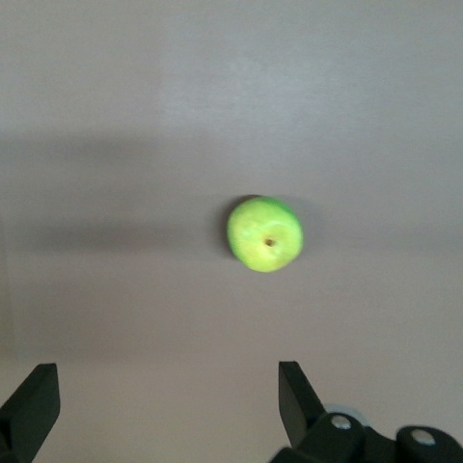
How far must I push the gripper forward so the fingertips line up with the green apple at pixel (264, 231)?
23.0cm from the fingertips.
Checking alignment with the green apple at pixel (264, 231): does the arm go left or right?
Right for the green apple at pixel (264, 231).
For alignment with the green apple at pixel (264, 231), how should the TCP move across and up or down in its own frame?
Shift 8.7cm to the right and 3.5cm up.
